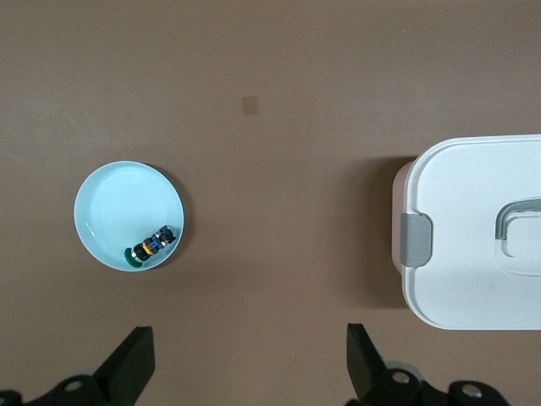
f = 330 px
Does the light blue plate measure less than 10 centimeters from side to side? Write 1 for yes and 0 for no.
0
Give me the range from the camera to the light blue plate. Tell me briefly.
55.4 centimeters from the camera.
